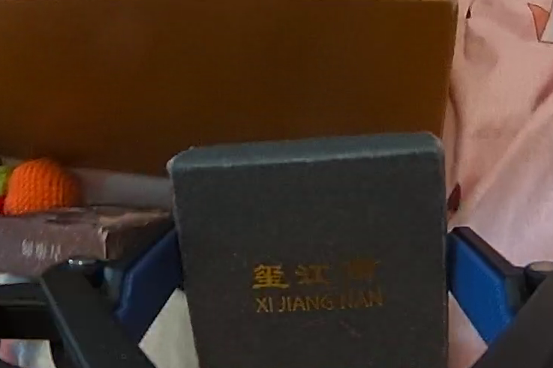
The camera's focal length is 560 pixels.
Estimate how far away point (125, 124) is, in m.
0.245
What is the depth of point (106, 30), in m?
0.199
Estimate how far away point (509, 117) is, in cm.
26.0
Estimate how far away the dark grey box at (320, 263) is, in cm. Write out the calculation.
Actual span ≈ 6.2 cm
Endpoints: (183, 268), (445, 260)
Span in pixels = √((445 − 183)² + (268 − 260)²) = 262 px
Depth = focal length × actual span ÷ span in pixels = 560 × 6.2 ÷ 262 = 13.3 cm
